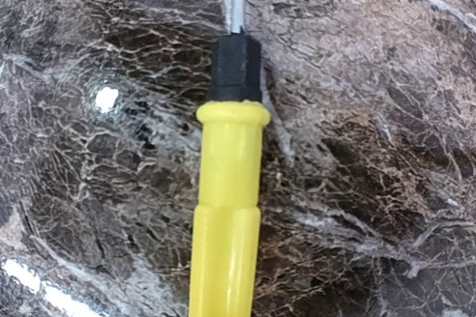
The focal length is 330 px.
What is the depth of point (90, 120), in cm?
9.9
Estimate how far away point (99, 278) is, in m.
0.100
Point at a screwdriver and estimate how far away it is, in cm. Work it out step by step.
Pixel: (234, 117)
Endpoints: (201, 163), (259, 166)
Apparent size = sqrt((259 - 201)**2 + (166 - 163)**2) = 58 px
Physical size ~ 1.4 cm
Depth = focal length * physical size / apparent size = 330 * 1.4 / 58 = 8.0 cm
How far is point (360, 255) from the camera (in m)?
0.093
